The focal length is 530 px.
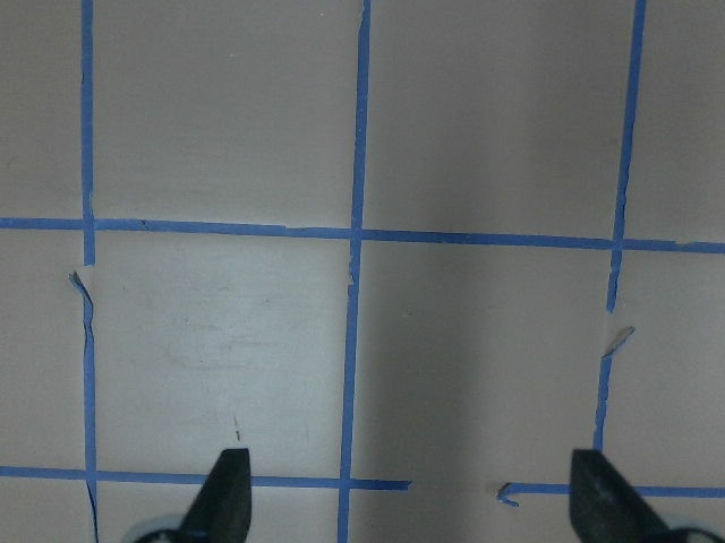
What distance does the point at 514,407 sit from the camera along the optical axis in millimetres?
498

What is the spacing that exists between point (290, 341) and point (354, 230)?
0.388 feet

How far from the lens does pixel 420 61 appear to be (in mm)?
461

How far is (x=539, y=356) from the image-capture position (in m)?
0.49

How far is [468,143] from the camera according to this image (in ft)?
1.54

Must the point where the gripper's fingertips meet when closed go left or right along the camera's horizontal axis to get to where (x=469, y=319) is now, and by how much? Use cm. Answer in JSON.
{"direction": "right", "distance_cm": 8.4}

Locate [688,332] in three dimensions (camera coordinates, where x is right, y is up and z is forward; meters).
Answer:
(0.304, -0.055, 0.494)

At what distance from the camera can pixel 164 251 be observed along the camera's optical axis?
18.69 inches

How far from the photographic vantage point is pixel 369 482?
0.50m

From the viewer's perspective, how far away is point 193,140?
1.523ft

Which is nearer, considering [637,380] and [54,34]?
[54,34]

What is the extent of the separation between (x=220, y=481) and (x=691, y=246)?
1.631ft

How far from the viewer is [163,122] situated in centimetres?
46.2

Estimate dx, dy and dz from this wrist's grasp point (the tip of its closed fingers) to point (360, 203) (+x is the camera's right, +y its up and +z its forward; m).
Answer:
(-0.017, 0.121, 0.313)

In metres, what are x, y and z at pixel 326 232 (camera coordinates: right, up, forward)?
(-0.035, 0.037, 0.475)

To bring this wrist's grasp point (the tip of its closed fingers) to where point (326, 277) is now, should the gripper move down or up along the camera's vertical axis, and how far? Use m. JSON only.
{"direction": "up", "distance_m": 0.054}

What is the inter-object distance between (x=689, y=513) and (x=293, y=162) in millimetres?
511

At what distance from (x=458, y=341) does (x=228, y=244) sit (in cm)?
22.9

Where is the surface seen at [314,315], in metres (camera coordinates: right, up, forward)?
(-0.047, -0.038, 0.484)

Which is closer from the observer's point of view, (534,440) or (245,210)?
(245,210)

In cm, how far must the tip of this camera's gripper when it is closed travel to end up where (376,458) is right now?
36.1

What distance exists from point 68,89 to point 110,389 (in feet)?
0.89

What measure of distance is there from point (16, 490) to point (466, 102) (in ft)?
1.82

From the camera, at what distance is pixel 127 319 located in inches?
18.93
